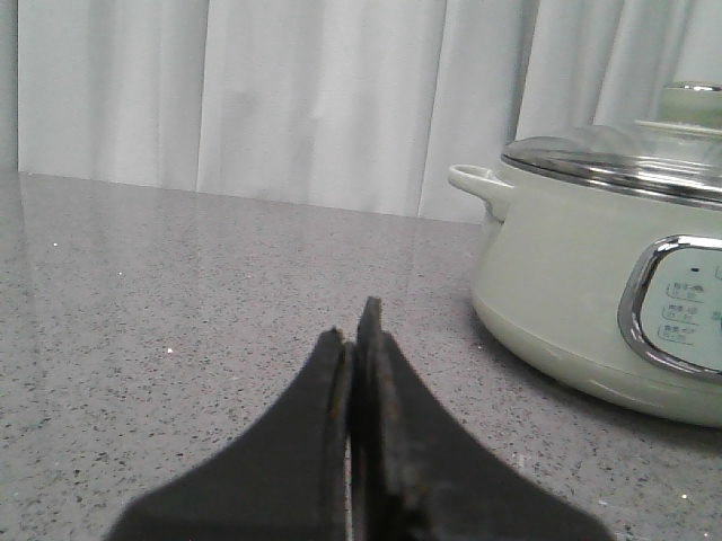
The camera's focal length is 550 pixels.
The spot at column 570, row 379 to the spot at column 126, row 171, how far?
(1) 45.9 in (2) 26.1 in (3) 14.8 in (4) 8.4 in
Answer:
2
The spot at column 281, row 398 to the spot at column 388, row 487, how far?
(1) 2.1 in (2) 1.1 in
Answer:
2
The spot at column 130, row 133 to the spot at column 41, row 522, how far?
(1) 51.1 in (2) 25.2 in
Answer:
2
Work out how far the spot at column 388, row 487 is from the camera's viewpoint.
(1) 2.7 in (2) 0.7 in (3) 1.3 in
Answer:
1
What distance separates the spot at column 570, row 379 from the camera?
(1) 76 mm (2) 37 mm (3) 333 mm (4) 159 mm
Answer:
3
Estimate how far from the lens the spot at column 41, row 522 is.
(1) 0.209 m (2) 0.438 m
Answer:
1
